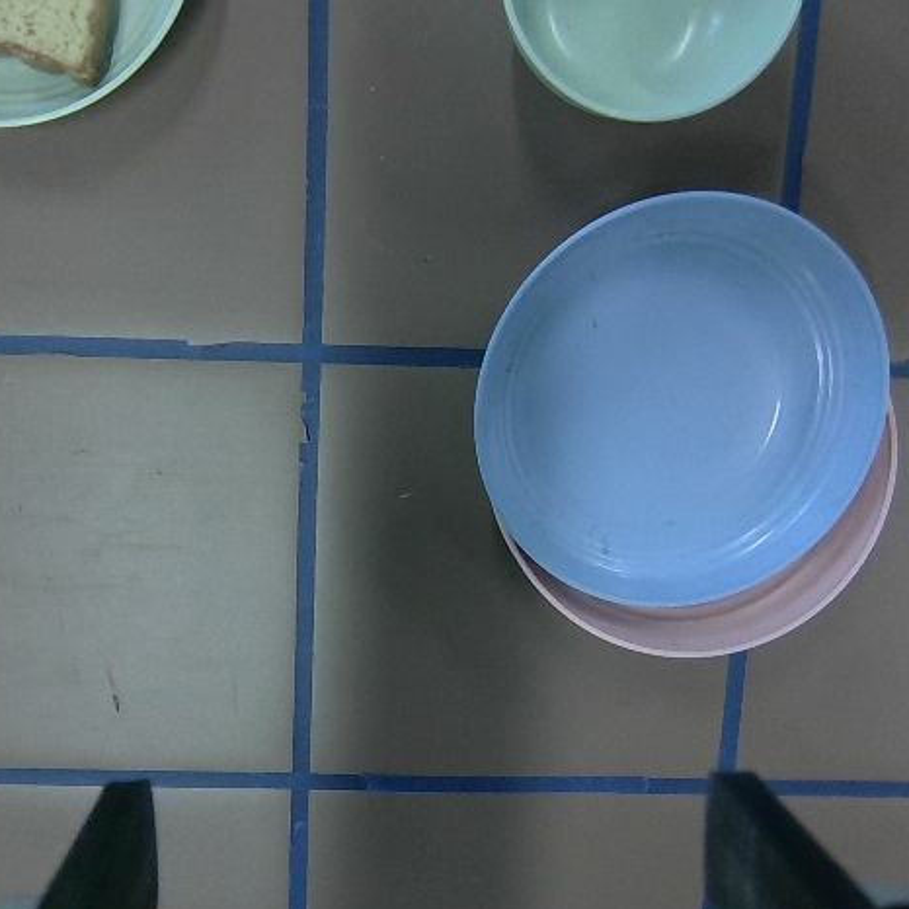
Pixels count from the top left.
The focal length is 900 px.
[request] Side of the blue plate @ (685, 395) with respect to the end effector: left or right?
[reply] Right
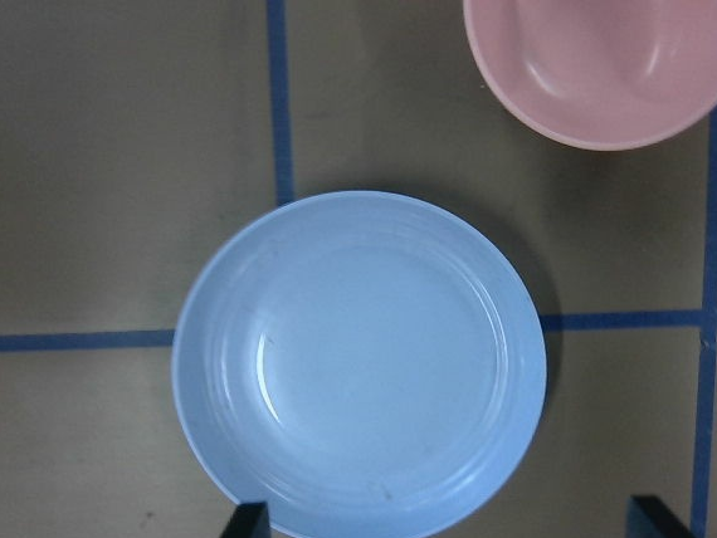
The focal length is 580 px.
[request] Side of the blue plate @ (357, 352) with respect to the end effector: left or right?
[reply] Left
